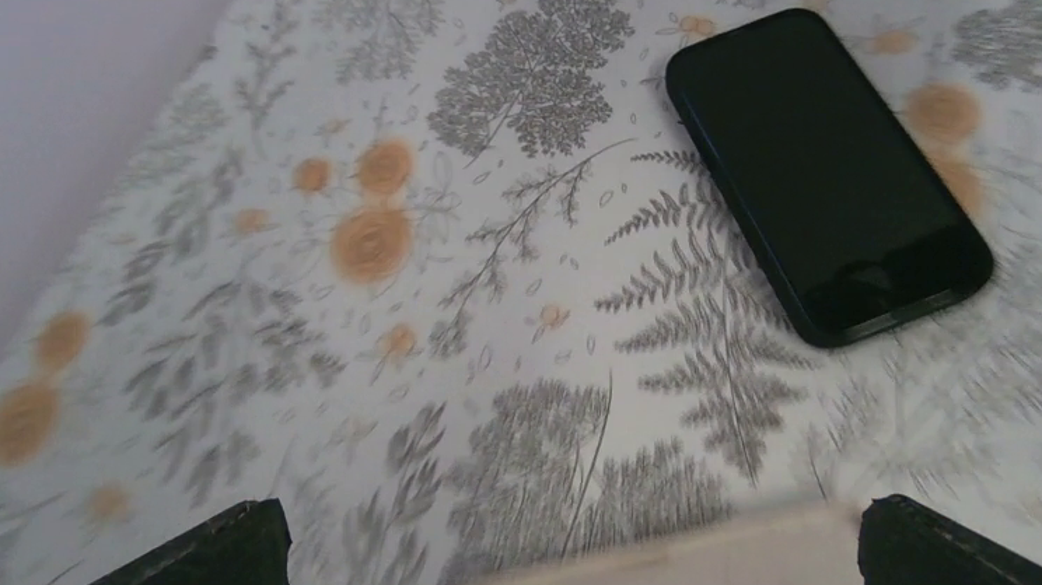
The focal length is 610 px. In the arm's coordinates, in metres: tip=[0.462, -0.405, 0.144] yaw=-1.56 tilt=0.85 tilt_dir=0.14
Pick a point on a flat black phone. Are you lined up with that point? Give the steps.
Flat black phone: at (828, 175)
Spot straight below the gripper: (628, 553)
Error right in the image ≈ 0.087 m
Error up in the image ≈ 0.138 m
Image right, in the arm's axes = (cos(yaw), sin(yaw)) = (cos(-1.56), sin(-1.56)) = (0.011, -1.000)
Image up, in the arm's axes = (-sin(yaw), cos(yaw)) = (1.000, 0.011)
Move = error right × image right + error up × image up = 0.087 × (0.011, -1.000) + 0.138 × (1.000, 0.011) = (0.139, -0.085) m
Target = tip + move = (0.462, -0.405) + (0.139, -0.085) = (0.601, -0.490) m
Length of the move = √(0.139² + (-0.085)²) = 0.163 m
Lined up (within 0.02 m)? 0.163 ≥ 0.02, so no
